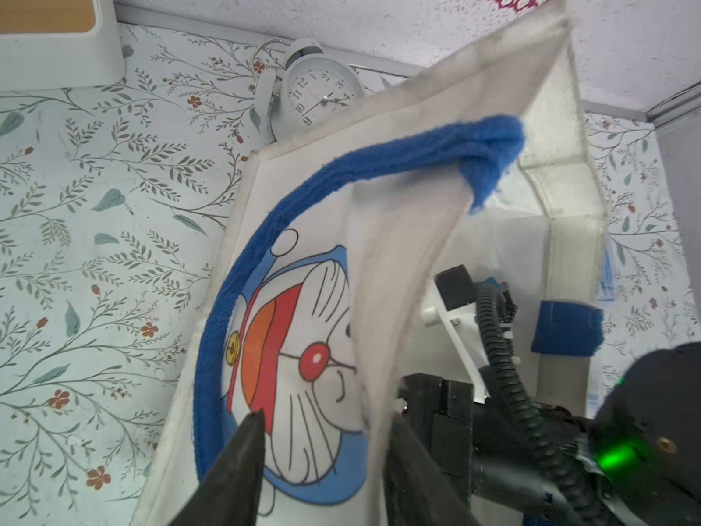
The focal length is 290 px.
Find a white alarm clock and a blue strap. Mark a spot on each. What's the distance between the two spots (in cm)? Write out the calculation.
White alarm clock: pixel (319, 86), depth ≈ 33.6 cm
Blue strap: pixel (486, 143), depth ≈ 8.1 cm
Gap in the image plane ≈ 16.5 cm
Depth gap = 33.6 - 8.1 = 25.5 cm
Distance = √(gap in the image plane² + depth gap²) = √(16.5² + 25.5²) = 30.4 cm
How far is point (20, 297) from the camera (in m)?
0.276
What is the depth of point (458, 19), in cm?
40.3
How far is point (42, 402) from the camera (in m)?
0.267
